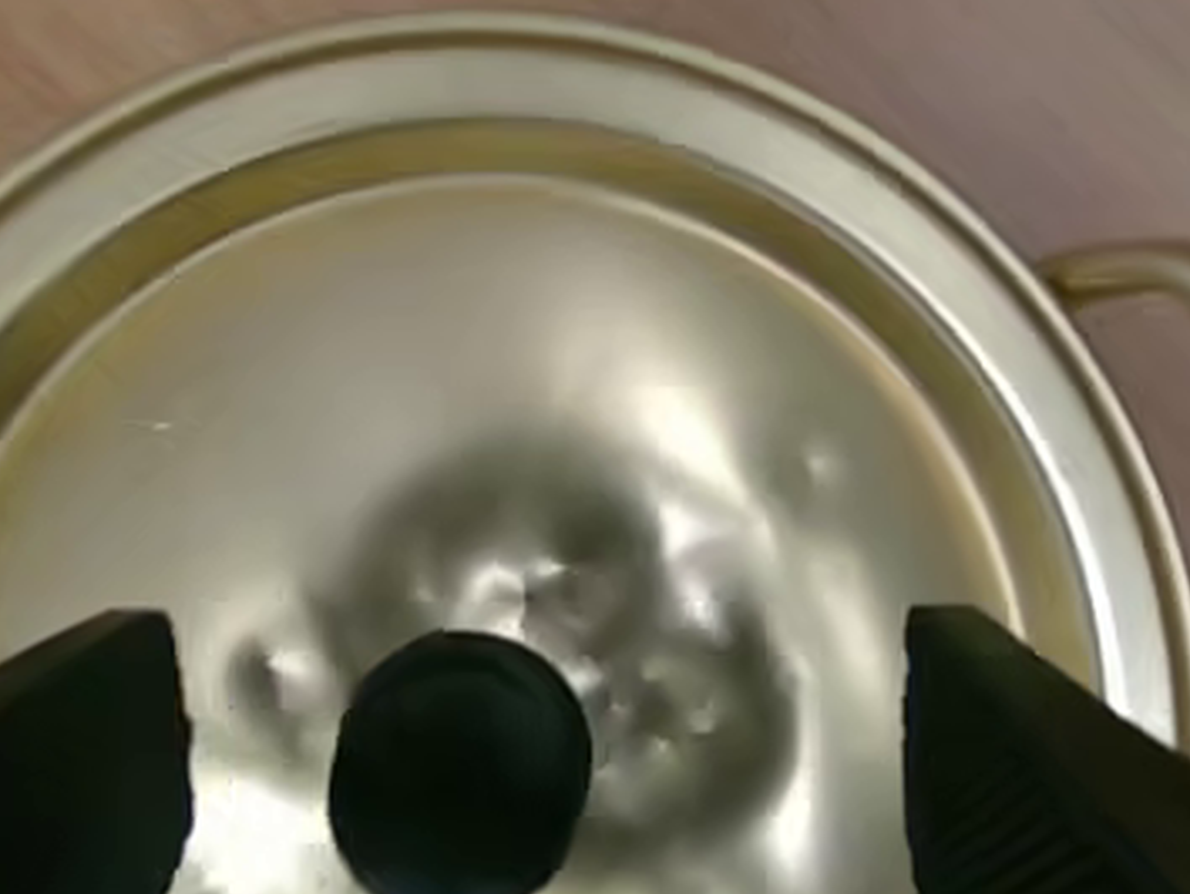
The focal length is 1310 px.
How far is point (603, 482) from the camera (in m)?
0.15
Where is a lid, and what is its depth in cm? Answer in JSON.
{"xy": [593, 398], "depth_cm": 15.7}
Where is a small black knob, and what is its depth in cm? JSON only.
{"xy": [458, 778], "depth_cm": 12.1}
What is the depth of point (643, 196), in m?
0.16
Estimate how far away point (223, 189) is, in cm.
15.5
